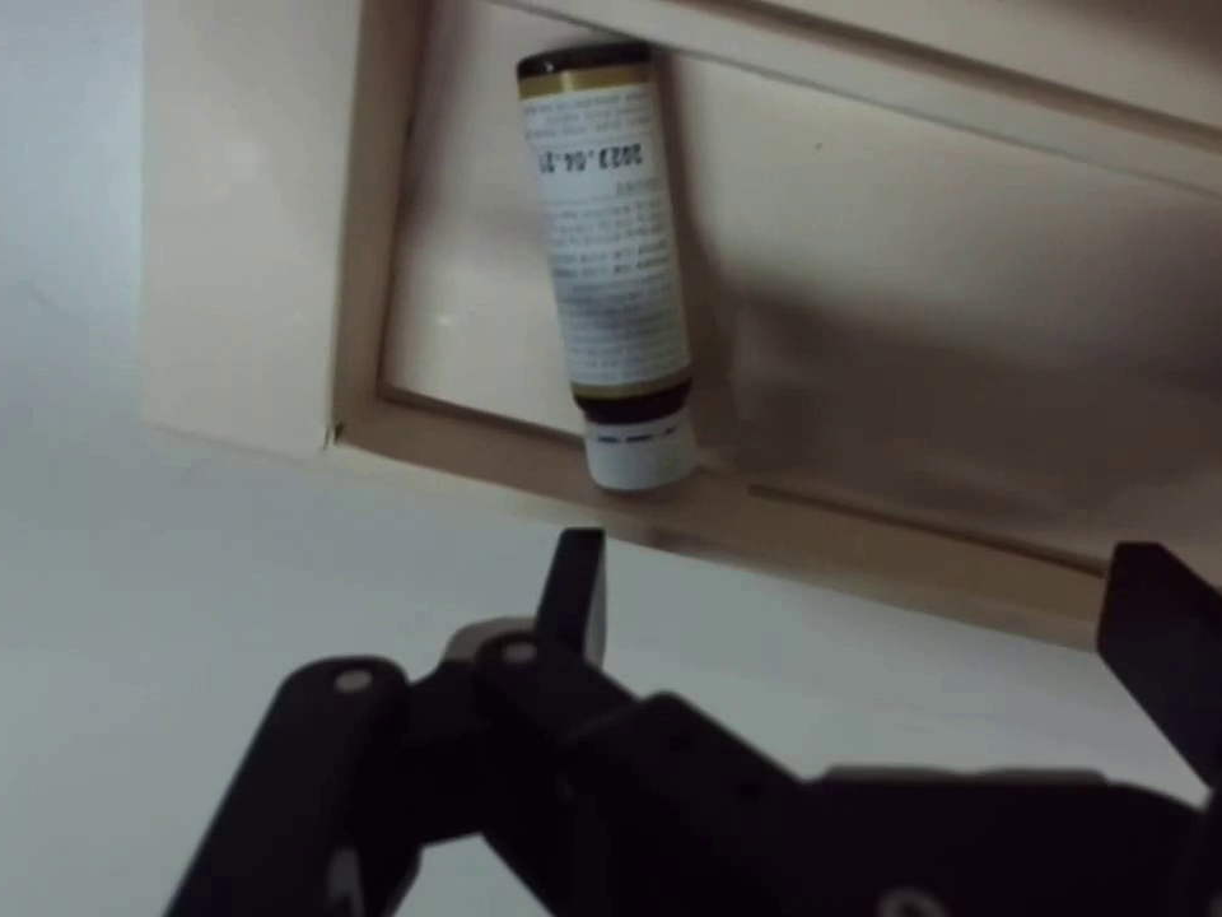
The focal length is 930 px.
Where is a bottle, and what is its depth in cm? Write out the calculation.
Pixel: (592, 112)
Endpoints: (553, 276), (677, 259)
Span in pixels = √((677 − 553)² + (276 − 259)²) = 125 px
True span ≈ 2.2 cm
Depth = focal length × true span ÷ span in pixels = 930 × 2.2 ÷ 125 = 16.4 cm
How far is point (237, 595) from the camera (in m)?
0.221
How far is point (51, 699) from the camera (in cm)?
23.6
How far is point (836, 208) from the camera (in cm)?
17.3
